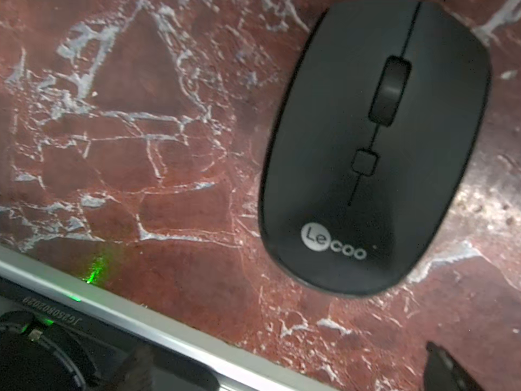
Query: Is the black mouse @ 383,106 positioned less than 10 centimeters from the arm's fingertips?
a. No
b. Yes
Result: b
